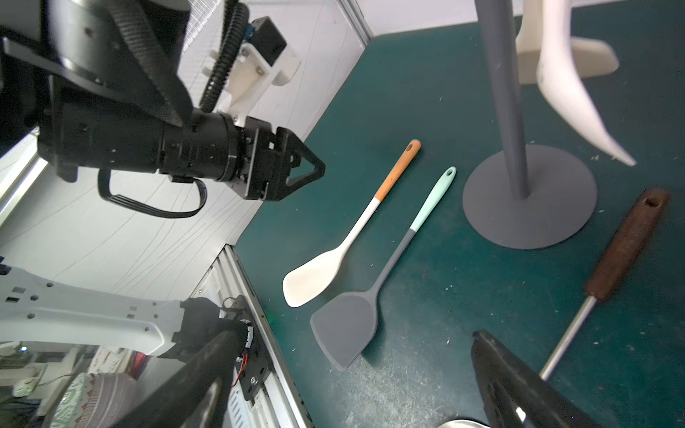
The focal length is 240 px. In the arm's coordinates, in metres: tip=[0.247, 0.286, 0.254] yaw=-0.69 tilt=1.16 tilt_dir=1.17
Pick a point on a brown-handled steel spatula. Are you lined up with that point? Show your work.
Brown-handled steel spatula: pixel (626, 244)
Where the gripper would land, going straight down: (477, 375)
Gap right in the picture ~ 0.162 m
Gap up in the picture ~ 0.093 m
Picture right, in the arm's axes = (cos(yaw), sin(yaw)) = (cos(-0.69), sin(-0.69)) = (0.771, -0.637)
Picture up, in the arm's axes = (-sin(yaw), cos(yaw)) = (0.637, 0.771)
Move = gap right * picture right + gap up * picture up = 0.162 * (0.771, -0.637) + 0.093 * (0.637, 0.771) = (0.184, -0.031) m
Goal = tip + move = (0.247, 0.286) + (0.184, -0.031) = (0.431, 0.255) m
Distance to move = sqrt(0.184**2 + (-0.031)**2) = 0.187 m
Lined up (within 0.02 m)? 0.187 >= 0.02, so no
